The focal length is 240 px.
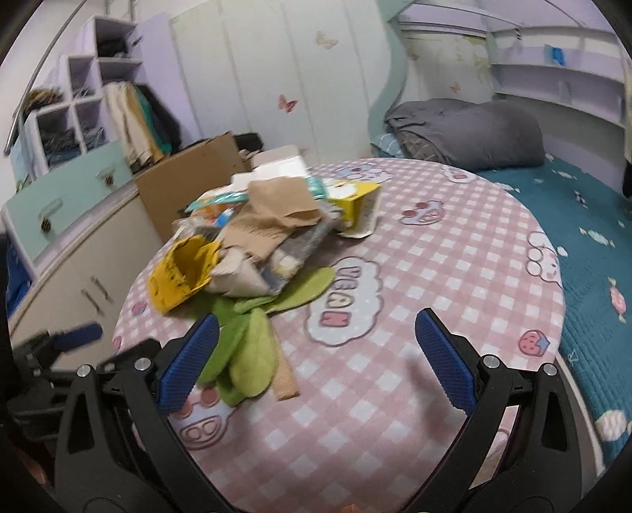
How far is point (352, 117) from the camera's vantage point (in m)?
1.450

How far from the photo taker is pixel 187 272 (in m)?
0.198

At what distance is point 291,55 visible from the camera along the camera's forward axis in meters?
1.195

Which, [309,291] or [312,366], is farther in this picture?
[309,291]

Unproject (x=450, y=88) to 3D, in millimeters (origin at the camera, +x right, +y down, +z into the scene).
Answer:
(962, -1117, 1303)

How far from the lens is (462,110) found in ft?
3.249

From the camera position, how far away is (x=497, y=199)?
25.1cm

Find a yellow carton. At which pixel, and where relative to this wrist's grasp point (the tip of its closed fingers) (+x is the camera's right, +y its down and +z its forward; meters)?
[357, 208], offset (0.039, -0.071, 0.114)

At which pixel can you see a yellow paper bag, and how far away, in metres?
(182, 272), 0.192 metres

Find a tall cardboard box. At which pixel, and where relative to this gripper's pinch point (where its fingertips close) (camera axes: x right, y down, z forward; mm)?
[189, 182], offset (-533, -290, 768)

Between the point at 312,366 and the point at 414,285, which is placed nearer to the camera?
the point at 312,366

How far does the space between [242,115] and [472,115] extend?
4.480ft

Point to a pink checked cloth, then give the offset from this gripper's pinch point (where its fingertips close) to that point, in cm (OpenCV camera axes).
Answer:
(454, 252), offset (12.5, -2.7, 7.2)

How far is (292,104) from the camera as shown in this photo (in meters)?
1.384

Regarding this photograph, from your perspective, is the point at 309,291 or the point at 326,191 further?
the point at 326,191

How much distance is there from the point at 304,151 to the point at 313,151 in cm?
6.1

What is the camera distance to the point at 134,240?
85.2cm

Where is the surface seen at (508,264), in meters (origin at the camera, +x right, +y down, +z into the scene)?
(0.168, 0.020, 0.166)

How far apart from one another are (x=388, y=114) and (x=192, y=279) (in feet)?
5.171

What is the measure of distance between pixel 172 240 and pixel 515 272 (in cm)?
49.7

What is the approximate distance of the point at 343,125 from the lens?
1.479m

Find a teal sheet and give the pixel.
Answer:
(593,245)
